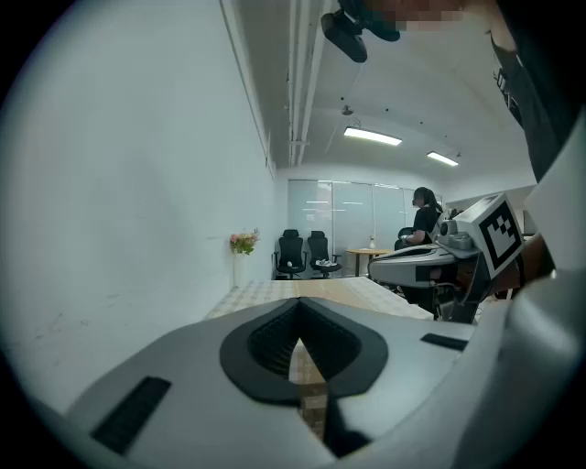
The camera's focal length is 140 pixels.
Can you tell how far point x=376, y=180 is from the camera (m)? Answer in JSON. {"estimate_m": 3.272}
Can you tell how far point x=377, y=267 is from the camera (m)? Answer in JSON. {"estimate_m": 0.158}
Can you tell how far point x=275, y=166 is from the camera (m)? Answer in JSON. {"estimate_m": 2.918}
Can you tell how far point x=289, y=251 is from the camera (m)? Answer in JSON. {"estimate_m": 2.940}
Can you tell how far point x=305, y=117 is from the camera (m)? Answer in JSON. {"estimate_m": 1.587}
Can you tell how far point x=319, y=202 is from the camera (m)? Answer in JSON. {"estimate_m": 3.246}
